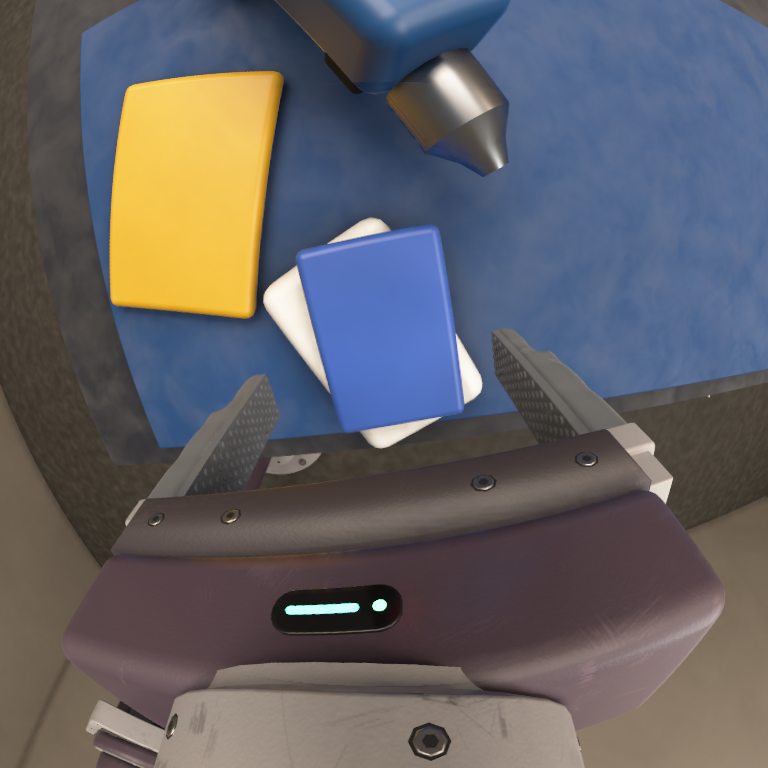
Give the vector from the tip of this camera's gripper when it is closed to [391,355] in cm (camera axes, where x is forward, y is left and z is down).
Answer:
(6.0, -0.6, -1.4)

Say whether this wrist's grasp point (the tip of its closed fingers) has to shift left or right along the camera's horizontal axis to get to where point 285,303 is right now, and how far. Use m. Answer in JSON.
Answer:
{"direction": "left", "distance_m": 0.063}

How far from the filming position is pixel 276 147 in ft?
0.73

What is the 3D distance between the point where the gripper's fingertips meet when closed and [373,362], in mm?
62

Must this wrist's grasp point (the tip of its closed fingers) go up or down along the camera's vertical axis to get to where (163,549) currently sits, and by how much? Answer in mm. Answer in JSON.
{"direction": "down", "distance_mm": 38}

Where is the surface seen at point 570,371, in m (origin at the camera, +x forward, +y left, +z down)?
(0.121, -0.064, -0.004)

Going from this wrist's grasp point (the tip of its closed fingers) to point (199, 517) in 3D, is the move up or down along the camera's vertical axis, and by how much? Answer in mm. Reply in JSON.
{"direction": "down", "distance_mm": 33}

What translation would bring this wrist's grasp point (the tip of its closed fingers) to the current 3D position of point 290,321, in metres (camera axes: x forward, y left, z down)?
(0.062, 0.060, -0.037)

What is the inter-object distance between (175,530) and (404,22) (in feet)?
0.55

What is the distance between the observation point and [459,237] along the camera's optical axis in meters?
0.25

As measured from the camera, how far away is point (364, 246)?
8.56 inches

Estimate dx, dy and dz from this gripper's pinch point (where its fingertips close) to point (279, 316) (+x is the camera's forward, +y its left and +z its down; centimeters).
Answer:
(6.2, 6.8, -4.0)

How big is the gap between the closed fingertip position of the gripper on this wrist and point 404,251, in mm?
82

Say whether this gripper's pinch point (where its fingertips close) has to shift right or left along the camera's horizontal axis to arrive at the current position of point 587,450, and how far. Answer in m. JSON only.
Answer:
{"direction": "right", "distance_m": 0.041}

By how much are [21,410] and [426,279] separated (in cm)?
189.6

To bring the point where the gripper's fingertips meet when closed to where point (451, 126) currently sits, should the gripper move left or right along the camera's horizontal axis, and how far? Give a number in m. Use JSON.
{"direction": "right", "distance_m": 0.031}

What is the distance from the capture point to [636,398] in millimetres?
307

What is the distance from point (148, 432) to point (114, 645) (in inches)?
13.14

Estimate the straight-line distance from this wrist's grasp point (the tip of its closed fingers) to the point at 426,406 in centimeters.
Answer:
8.3

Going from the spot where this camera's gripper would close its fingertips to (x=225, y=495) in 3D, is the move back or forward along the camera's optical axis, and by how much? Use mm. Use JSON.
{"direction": "back", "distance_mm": 107}
